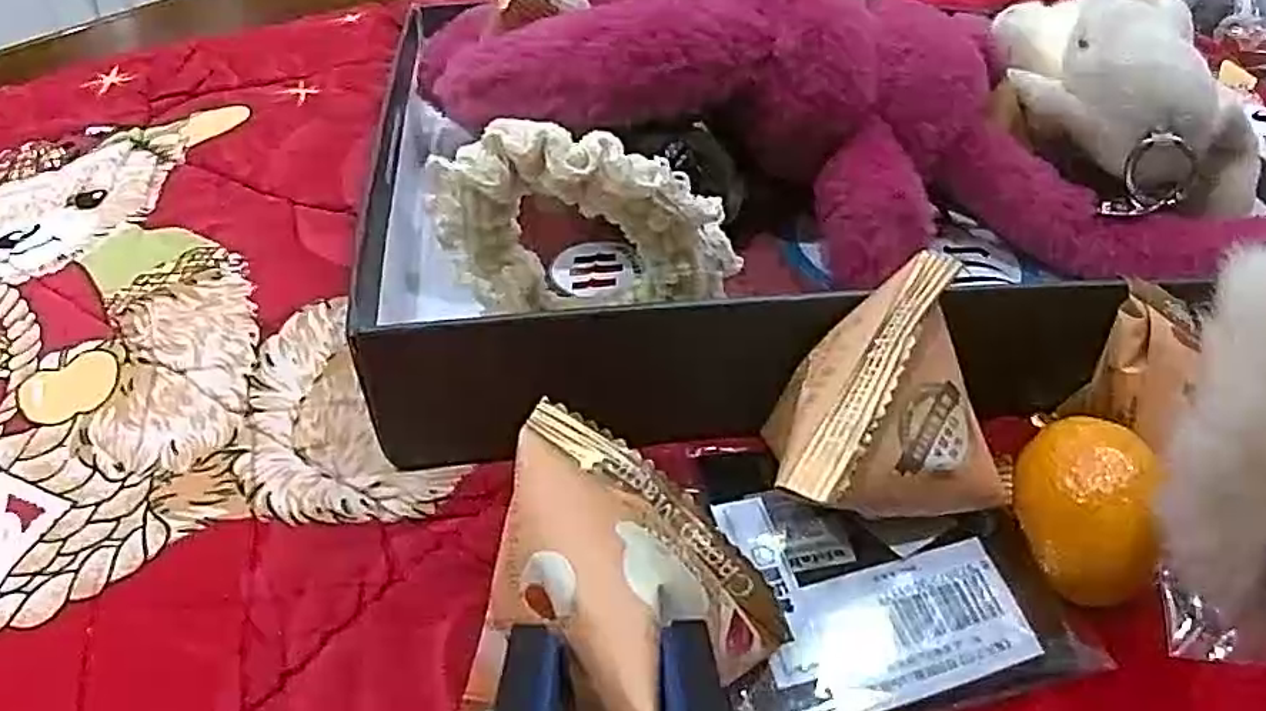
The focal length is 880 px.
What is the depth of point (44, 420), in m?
0.196
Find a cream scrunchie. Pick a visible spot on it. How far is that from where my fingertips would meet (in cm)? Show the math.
Where the fingertips would meet: pixel (607, 650), depth ≈ 13.1 cm
Cream scrunchie: pixel (475, 189), depth ≈ 17.6 cm
Forward = object depth - fingertip depth = 17.6 - 13.1 = 4.5 cm
Right of the fingertips ≈ -2.7 cm
Down from the fingertips ≈ -8.3 cm
Straight-line distance = sqrt(forward^2 + right^2 + down^2) = sqrt(4.5^2 + (-2.7)^2 + (-8.3)^2) = 9.8 cm
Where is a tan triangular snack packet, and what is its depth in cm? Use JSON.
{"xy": [872, 427], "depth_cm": 14.4}
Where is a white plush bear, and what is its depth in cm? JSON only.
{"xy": [1102, 67], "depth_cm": 20.7}
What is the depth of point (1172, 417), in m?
0.161
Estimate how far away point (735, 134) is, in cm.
22.4
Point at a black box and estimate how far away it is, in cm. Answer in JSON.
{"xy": [658, 370], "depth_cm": 17.6}
